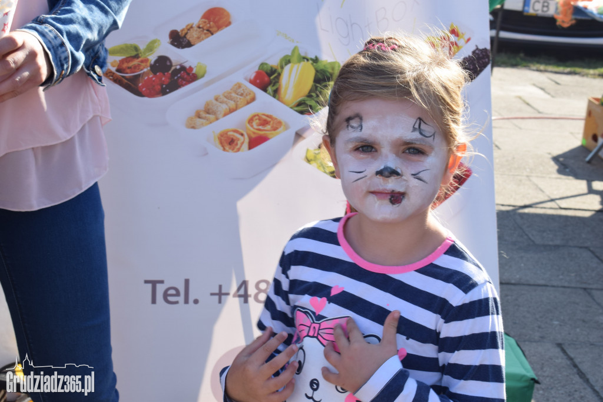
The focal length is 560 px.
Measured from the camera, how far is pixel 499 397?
1020 millimetres

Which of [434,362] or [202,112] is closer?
[434,362]

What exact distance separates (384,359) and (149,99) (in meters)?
1.29

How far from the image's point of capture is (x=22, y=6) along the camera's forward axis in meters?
1.28

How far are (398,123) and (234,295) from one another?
1.09 meters

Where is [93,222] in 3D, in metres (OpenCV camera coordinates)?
(-0.54, 0.06, 1.47)

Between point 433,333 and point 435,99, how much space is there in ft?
1.52

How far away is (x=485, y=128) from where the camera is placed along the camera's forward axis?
190 cm

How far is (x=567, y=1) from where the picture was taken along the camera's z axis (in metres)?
4.20

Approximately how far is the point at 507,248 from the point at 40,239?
2.90 metres

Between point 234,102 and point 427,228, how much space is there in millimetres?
1015

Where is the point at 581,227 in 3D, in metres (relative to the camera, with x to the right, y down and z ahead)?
(1.89, 0.18, 3.79)

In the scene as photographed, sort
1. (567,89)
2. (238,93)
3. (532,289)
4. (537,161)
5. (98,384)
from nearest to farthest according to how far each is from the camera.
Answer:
1. (98,384)
2. (238,93)
3. (532,289)
4. (537,161)
5. (567,89)

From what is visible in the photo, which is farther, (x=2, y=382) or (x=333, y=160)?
(x=2, y=382)

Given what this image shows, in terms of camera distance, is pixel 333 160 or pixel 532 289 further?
pixel 532 289

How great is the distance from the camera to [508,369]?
178 cm

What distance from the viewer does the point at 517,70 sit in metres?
8.44

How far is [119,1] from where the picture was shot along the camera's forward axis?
1.41m

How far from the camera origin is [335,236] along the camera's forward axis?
1247 mm

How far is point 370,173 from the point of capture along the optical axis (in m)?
1.12

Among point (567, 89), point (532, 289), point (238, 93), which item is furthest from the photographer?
point (567, 89)

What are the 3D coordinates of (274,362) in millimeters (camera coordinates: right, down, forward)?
(-55, 331, 1147)

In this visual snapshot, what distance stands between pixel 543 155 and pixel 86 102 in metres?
4.61
